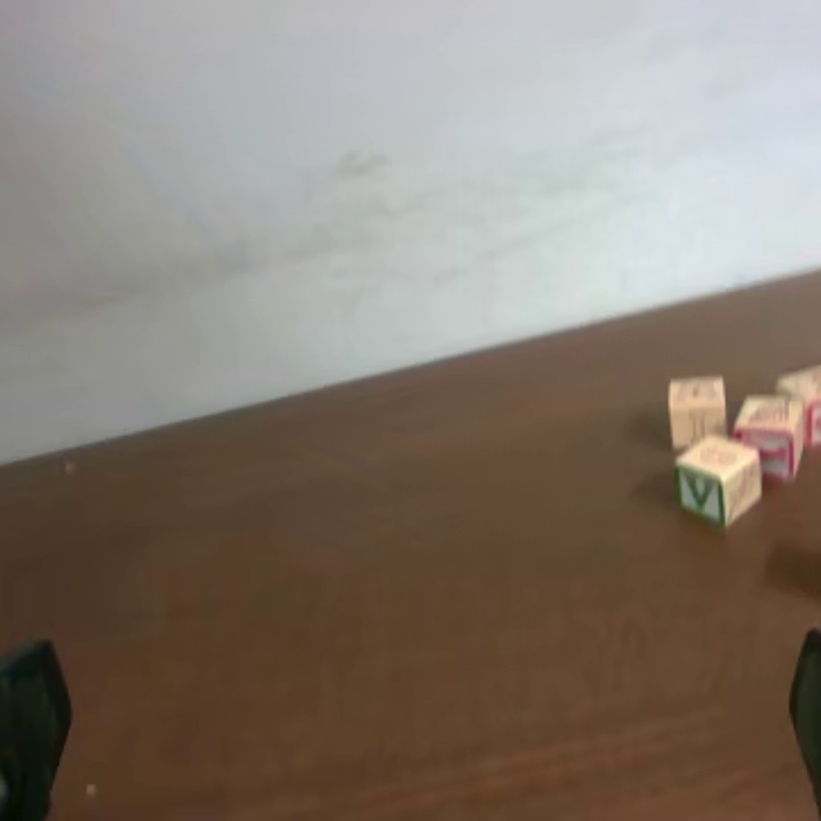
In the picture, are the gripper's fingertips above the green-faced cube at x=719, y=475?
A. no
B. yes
A
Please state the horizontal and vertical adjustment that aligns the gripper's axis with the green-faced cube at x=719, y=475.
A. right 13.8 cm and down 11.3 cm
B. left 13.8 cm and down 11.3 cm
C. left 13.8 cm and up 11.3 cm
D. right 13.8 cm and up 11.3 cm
A
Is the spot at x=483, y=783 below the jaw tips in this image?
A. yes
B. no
A
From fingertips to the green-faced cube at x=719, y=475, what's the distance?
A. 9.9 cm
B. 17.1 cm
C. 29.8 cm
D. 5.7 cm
C
